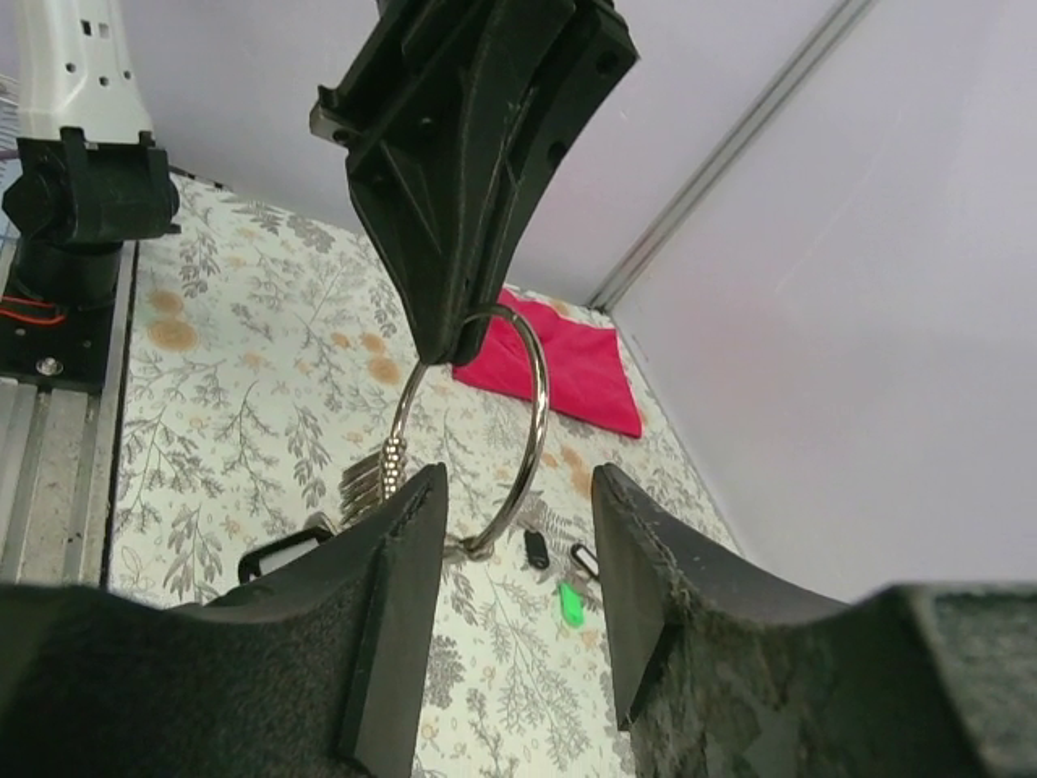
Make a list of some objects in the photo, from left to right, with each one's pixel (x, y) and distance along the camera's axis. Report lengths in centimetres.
1. small black object: [535, 545], 61.5 cm
2. green plastic object: [571, 603], 58.9 cm
3. red cloth: [588, 383], 84.8 cm

